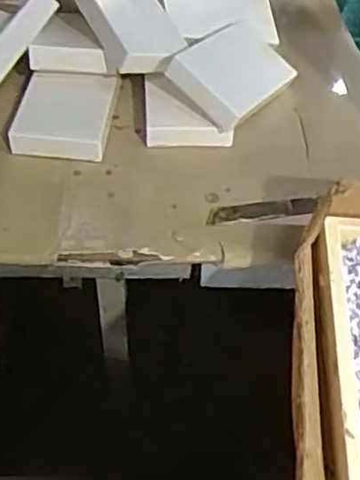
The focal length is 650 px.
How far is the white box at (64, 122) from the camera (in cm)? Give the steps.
Endpoints: (13, 117), (112, 116)
Physical size ≈ 8.2 cm
Size in pixels = √((112 − 13)² + (117 − 116)²) = 99 px
Depth = focal length × physical size ÷ size in pixels = 650 × 8.2 ÷ 99 = 53.8 cm
